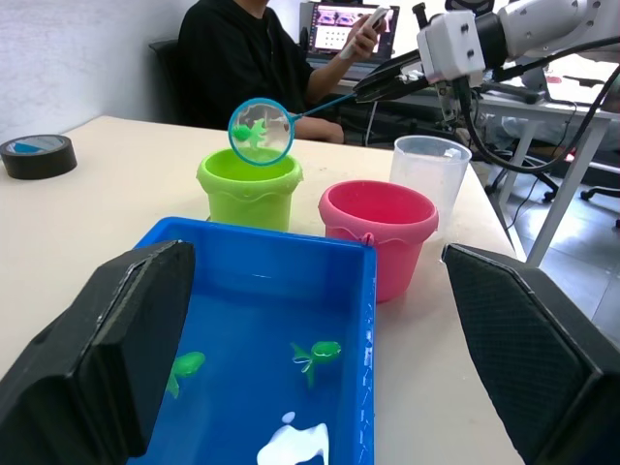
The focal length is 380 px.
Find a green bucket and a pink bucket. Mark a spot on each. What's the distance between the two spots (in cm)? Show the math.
Green bucket: at (248, 194), depth: about 36.6 cm
Pink bucket: at (392, 228), depth: about 31.6 cm
Gap in the image plane: about 13.1 cm
Depth gap = 36.6 - 31.6 = 5.0 cm
Distance = sqrt(gap in the image plane^2 + depth gap^2) = sqrt(13.1^2 + 5.0^2) = 14.0 cm
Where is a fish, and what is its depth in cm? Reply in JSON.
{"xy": [324, 353], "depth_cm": 28.1}
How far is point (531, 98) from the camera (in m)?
1.097
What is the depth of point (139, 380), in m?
0.064
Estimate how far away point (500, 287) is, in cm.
7.3
